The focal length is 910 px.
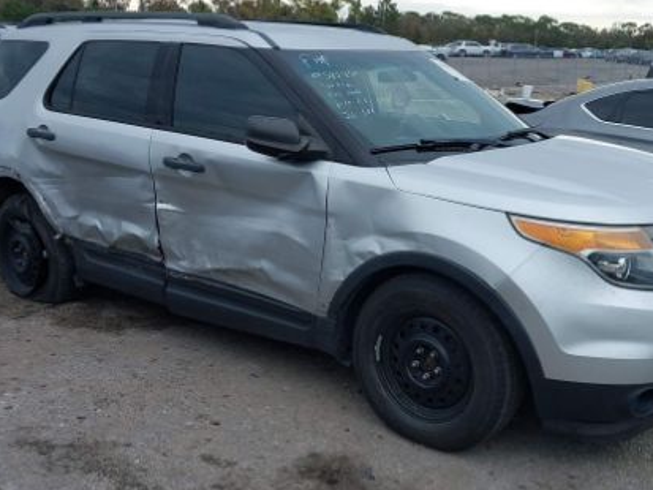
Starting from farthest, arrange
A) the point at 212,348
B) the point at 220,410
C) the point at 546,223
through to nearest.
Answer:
the point at 212,348 → the point at 220,410 → the point at 546,223

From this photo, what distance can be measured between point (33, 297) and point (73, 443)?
208cm

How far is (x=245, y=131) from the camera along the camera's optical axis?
4415mm

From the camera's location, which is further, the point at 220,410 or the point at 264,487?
the point at 220,410

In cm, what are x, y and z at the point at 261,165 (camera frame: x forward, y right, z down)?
(432, -30, -38)

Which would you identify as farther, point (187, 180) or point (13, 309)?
point (13, 309)

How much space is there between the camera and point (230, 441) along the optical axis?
13.3 ft

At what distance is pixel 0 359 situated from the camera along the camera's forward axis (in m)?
4.96

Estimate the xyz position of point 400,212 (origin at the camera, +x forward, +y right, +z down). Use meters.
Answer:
(3.85, 0.32, -0.14)

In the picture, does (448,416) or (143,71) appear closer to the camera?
(448,416)

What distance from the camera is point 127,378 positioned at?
4724 millimetres

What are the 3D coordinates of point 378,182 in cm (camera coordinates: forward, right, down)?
(394, 23, -27)

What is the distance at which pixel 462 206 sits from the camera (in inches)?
146

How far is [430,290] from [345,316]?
544 mm

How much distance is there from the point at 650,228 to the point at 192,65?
2499mm

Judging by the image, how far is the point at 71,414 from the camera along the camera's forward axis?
4.28m

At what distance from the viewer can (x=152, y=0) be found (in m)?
35.8

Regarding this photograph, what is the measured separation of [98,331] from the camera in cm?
541

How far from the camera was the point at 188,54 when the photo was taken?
483cm

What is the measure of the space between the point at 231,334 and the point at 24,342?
3.78 ft

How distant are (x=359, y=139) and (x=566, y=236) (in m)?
1.10

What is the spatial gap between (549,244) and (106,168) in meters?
2.61

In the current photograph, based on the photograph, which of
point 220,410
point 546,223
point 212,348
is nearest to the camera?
point 546,223
